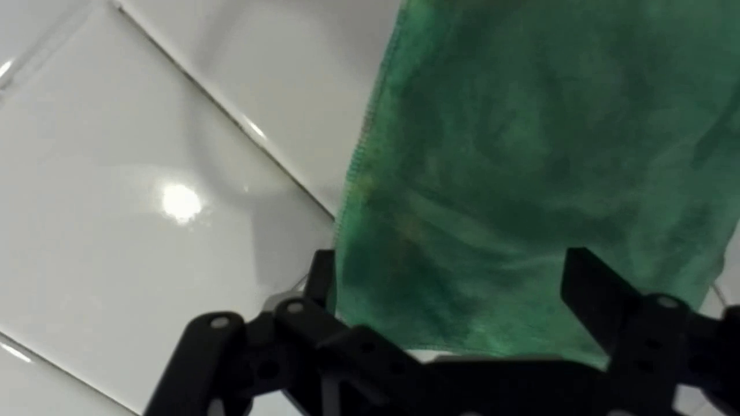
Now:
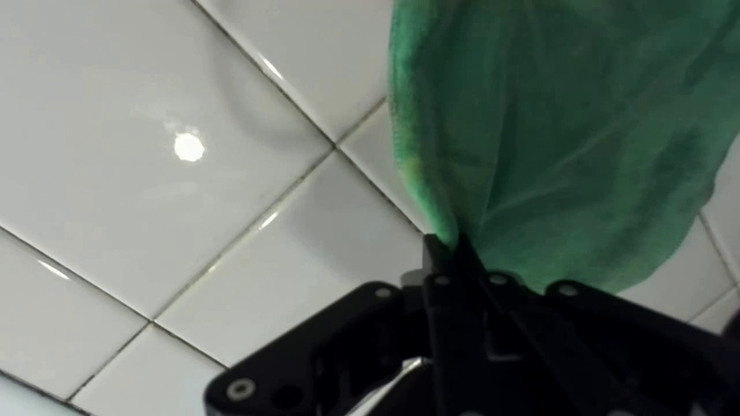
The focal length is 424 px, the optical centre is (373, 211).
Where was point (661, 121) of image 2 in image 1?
[670, 197]
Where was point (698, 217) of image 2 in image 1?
[712, 288]
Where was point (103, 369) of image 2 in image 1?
out of view
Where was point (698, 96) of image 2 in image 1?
[704, 172]
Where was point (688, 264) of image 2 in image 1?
hidden
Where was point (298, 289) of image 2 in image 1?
hidden
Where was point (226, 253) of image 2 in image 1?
hidden
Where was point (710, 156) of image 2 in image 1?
[721, 229]
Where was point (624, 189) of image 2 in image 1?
[639, 264]
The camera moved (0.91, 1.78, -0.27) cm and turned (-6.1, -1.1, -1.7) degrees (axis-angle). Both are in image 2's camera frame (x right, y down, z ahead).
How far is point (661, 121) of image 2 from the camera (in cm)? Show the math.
Match in image 1: (670, 197)
Lens distortion: small
Corrected for the turn = (670, 197) rotated by (6.1, 1.1, 1.7) degrees = (686, 160)
Disparity in y = 160 - 121 = 39 px
Pixels from centre = 160 - 211 = -51 px
Depth = (focal length × move down - pixels from centre × move ahead) / disparity = (424 × 1.78 - (-51) × (-0.27)) / 39 = (754.72 - 13.77) / 39 = 740.95 / 39 = 19.0 cm
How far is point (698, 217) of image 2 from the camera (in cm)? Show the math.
Match in image 1: (712, 288)
Lens distortion: small
Corrected for the turn = (712, 288) rotated by (6.1, 1.1, 1.7) degrees = (719, 253)
Disparity in y = 253 - 217 = 36 px
Pixels from centre = 253 - 211 = 42 px
Depth = (focal length × move down - pixels from centre × move ahead) / disparity = (424 × 1.78 - 42 × (-0.27)) / 36 = (754.72 - (-11.34)) / 36 = 766.06 / 36 = 21.3 cm
